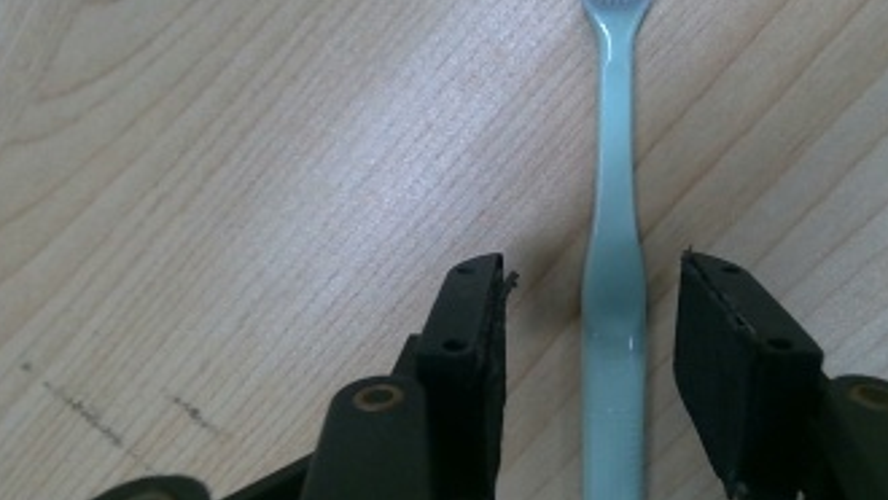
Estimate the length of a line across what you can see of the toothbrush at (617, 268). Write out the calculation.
Physical size ≈ 1.1 cm
Endpoints: (585, 268), (644, 268)
Apparent size = 644 - 585 = 59 px
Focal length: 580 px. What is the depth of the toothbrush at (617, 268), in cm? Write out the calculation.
Depth = focal length · physical size / apparent size = 580 · 1.1 / 59 = 10.8 cm
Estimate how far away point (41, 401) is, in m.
0.138
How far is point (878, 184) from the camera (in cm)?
10.8
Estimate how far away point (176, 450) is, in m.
0.138
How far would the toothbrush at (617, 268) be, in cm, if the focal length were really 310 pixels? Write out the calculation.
Depth = focal length · physical size / apparent size = 310 · 1.1 / 59 = 5.8 cm
